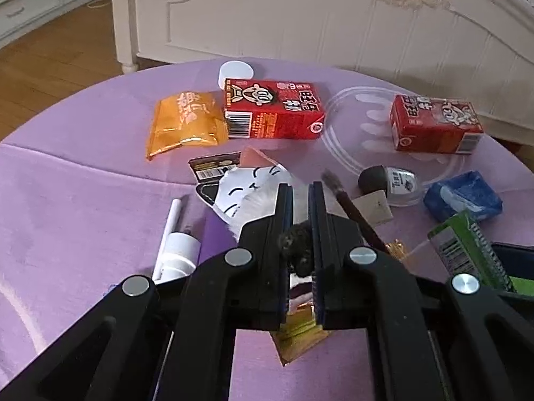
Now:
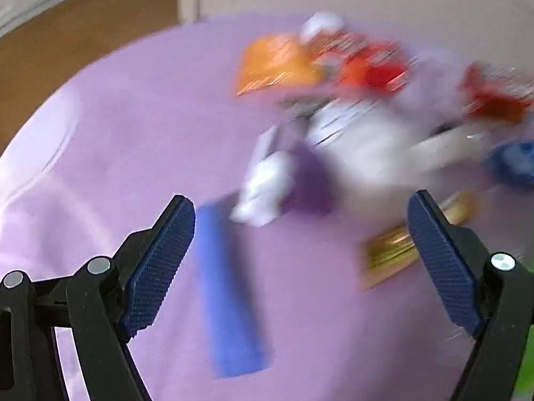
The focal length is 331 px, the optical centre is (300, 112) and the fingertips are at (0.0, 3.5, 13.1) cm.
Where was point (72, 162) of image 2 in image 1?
out of view
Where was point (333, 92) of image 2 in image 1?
[247, 146]
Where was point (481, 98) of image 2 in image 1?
[411, 133]
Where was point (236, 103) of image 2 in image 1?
[150, 166]
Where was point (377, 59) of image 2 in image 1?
[292, 105]
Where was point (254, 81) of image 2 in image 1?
[164, 141]
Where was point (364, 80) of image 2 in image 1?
[279, 129]
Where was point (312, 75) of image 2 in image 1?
[223, 131]
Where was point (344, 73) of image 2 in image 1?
[258, 123]
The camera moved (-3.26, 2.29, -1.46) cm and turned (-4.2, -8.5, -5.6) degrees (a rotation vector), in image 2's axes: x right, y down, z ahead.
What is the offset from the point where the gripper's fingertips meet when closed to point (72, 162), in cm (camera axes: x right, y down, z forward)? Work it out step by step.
Match in image 1: out of view, so can't triangulate
Estimated depth ≈ 18.6 cm
Right of the camera ≈ -15.7 cm
Down from the camera ≈ 3.4 cm
From the fingertips = (right, down, depth) − fingertips = (-15.7, 3.4, 18.6) − (0.0, 3.5, 13.1) = (-15.7, -0.1, 5.5) cm
Is that point where the fingertips would close? no
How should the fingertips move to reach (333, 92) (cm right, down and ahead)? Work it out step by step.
Match in image 1: (247, 146)
Lens distortion: small
With the camera's turn undone = (247, 146) rotated by (4.2, 8.5, 5.6) degrees = (295, 118)
Shift in x = 295 − 333 = -38 px
Pixels from centre = 295 − 300 = -5 px
Depth = (focal length × move right − pixels from centre × move ahead) / shift = (331 × (-3.26) − (-5) × (-1.46)) / (-38) = (-1079.06 − 7.3) / (-38) = -1086.36 / (-38) = 28.6 cm
Right of the camera = (x − centre x) × depth / focal length = (333 − 300) × 28.6 / 331 = 2.9 cm
Down from the camera = (y − centre y) × depth / focal length = (92 − 112) × 28.6 / 331 = -1.7 cm
From the fingertips = (right, down, depth) − fingertips = (2.9, -1.7, 28.6) − (0.0, 3.5, 13.1) = (2.9, -5.2, 15.5) cm
Is that point where the fingertips would close? no
